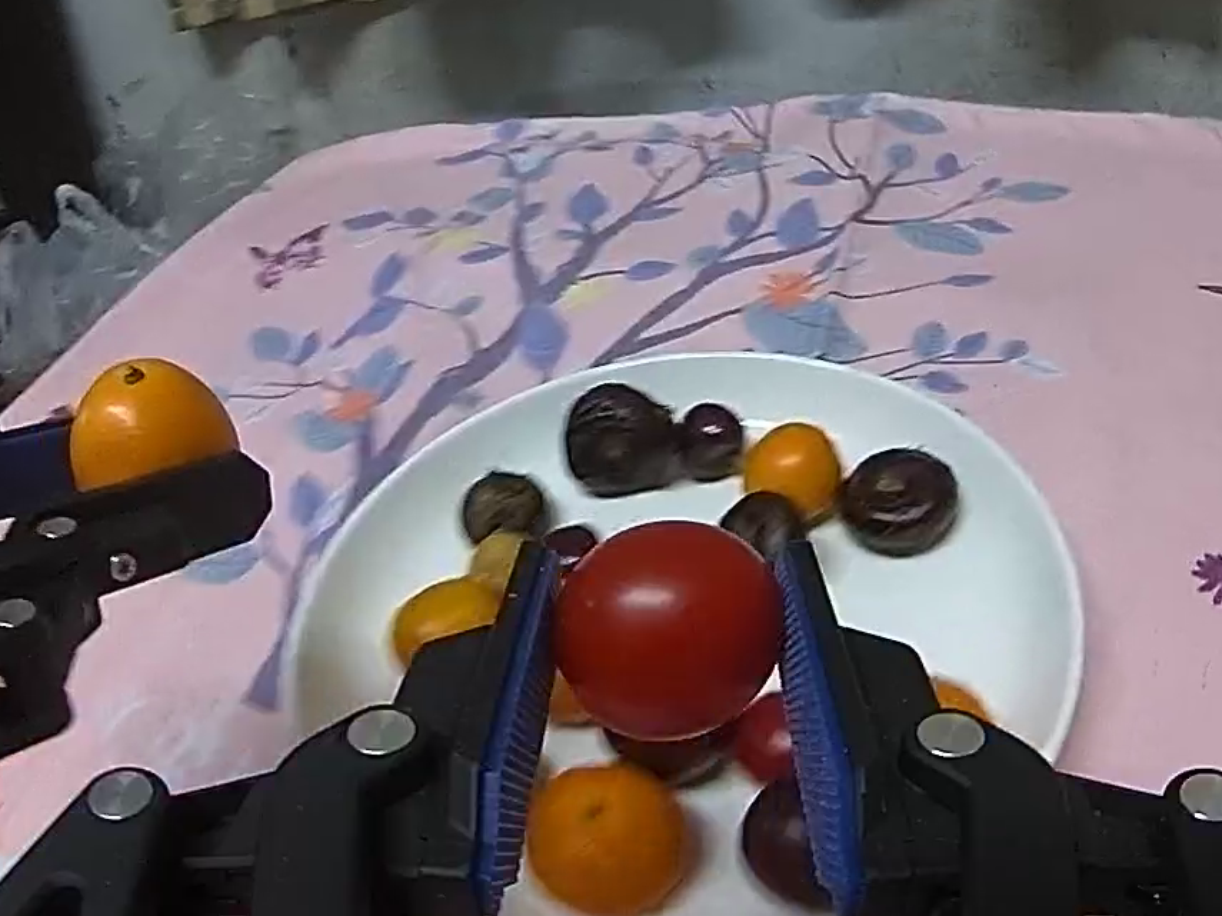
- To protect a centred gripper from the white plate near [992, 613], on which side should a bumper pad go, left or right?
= right
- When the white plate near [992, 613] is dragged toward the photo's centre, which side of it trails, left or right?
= right
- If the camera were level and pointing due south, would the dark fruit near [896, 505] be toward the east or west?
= west
